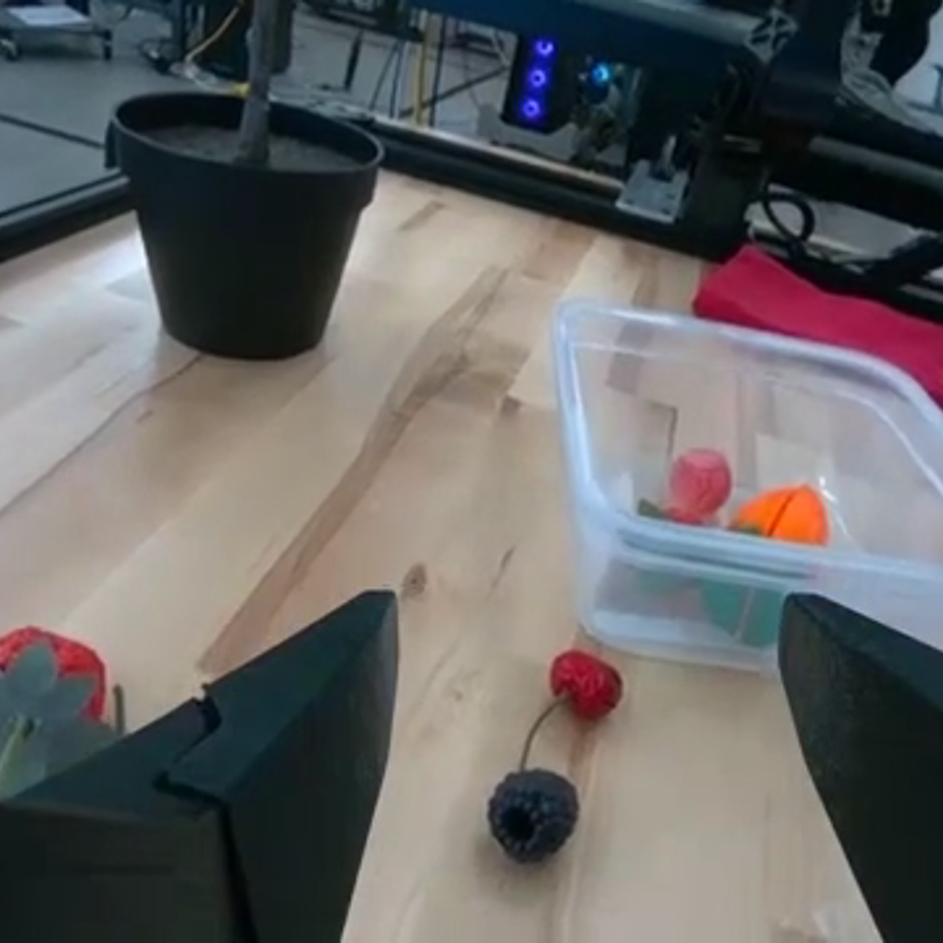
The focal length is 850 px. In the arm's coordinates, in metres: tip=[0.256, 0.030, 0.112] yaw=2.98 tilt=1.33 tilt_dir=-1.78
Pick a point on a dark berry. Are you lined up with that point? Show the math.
Dark berry: at (535, 800)
Going straight down, the gripper lands: below the image
Gap right in the image ≈ 0.019 m
Gap up in the image ≈ 0.059 m
Image right, in the arm's axes = (cos(yaw), sin(yaw)) = (cos(2.98), sin(2.98)) = (-0.987, 0.161)
Image up, in the arm's axes = (-sin(yaw), cos(yaw)) = (-0.161, -0.987)
Move = gap right · image right + gap up · image up = 0.019 · (-0.987, 0.161) + 0.059 · (-0.161, -0.987) = (-0.028, -0.055) m
New position = tip + move = (0.256, 0.030) + (-0.028, -0.055) = (0.228, -0.025) m
Length of the move = √((-0.028)² + (-0.055)²) = 0.062 m
Lined up (within 0.02 m)? 0.062 ≥ 0.02, so no
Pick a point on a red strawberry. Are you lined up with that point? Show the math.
Red strawberry: at (588, 682)
Going straight down, the gripper lands: below the image
Gap right in the image ≈ 0.037 m
Gap up in the image ≈ 0.106 m
Image right, in the arm's axes = (cos(yaw), sin(yaw)) = (cos(2.98), sin(2.98)) = (-0.987, 0.161)
Image up, in the arm's axes = (-sin(yaw), cos(yaw)) = (-0.161, -0.987)
Move = gap right · image right + gap up · image up = 0.037 · (-0.987, 0.161) + 0.106 · (-0.161, -0.987) = (-0.054, -0.099) m
New position = tip + move = (0.256, 0.030) + (-0.054, -0.099) = (0.202, -0.069) m
Length of the move = √((-0.054)² + (-0.099)²) = 0.113 m
Lined up (within 0.02 m)? 0.113 ≥ 0.02, so no
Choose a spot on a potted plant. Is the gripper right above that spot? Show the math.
Potted plant: at (250, 171)
Going straight down, the gripper lands: below the image
Gap right in the image ≈ -0.115 m
Gap up in the image ≈ 0.277 m
Image right, in the arm's axes = (cos(yaw), sin(yaw)) = (cos(2.98), sin(2.98)) = (-0.987, 0.161)
Image up, in the arm's axes = (-sin(yaw), cos(yaw)) = (-0.161, -0.987)
Move = gap right · image right + gap up · image up = -0.115 · (-0.987, 0.161) + 0.277 · (-0.161, -0.987) = (0.069, -0.292) m
New position = tip + move = (0.256, 0.030) + (0.069, -0.292) = (0.325, -0.262) m
Length of the move = √(0.069² + (-0.292)²) = 0.300 m
Lined up (within 0.02 m)? 0.300 ≥ 0.02, so no
